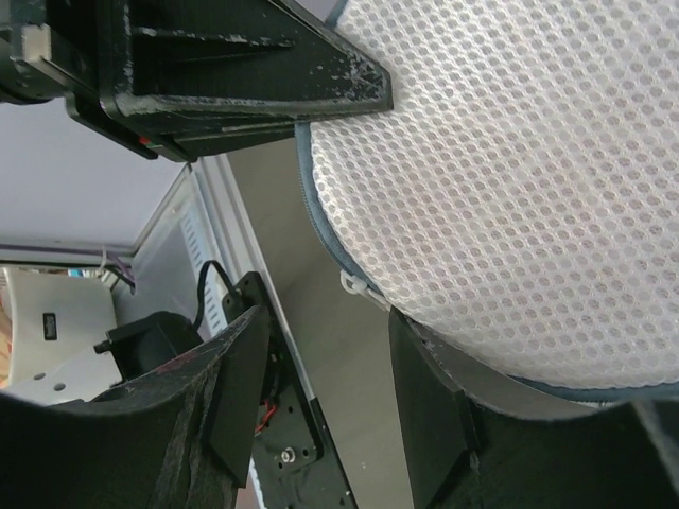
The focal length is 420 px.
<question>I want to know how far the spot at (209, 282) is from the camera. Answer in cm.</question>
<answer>The camera is 50.8 cm from the spot at (209, 282).</answer>
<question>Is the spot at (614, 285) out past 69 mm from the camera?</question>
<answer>yes</answer>
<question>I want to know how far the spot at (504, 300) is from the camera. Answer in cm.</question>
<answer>Approximately 11.7 cm.</answer>
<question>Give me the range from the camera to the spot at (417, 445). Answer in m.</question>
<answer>0.100 m or so.</answer>
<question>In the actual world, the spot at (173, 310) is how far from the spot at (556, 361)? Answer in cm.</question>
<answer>I'd say 53.9 cm.</answer>
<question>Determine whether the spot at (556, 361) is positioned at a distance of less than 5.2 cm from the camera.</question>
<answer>no</answer>
